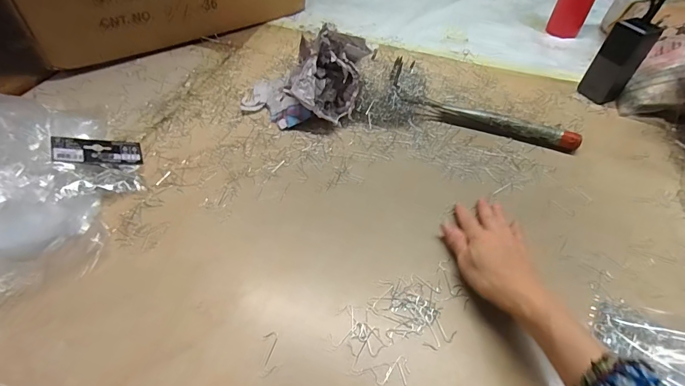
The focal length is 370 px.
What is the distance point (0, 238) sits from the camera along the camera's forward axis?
0.407 metres

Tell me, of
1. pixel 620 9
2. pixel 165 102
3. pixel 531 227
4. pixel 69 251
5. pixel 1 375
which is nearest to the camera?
pixel 1 375

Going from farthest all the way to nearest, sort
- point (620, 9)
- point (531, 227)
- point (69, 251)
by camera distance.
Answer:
point (620, 9) → point (531, 227) → point (69, 251)

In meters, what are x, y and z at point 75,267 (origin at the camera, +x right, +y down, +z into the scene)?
(-0.286, 0.080, 0.392)

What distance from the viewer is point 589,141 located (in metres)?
0.574

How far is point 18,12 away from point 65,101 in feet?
0.441

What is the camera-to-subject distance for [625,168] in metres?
0.535

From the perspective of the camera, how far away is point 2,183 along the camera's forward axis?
421 millimetres

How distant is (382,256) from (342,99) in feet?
0.878

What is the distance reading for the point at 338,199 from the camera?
0.479 metres

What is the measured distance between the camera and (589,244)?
0.444m

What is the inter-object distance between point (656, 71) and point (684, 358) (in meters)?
0.489

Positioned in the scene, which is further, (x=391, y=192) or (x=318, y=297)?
(x=391, y=192)

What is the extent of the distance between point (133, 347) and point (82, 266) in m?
0.116

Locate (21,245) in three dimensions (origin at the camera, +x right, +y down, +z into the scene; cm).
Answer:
(-35.8, 5.9, 40.9)

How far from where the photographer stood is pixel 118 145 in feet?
1.646

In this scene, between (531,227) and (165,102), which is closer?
(531,227)

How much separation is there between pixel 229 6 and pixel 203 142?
0.345m

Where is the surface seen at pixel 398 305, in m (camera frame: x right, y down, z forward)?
(0.059, 0.117, 0.381)

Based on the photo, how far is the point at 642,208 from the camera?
0.486 m

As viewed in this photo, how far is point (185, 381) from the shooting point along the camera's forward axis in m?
0.329

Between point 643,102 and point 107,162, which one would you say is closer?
point 107,162

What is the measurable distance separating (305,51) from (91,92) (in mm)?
359
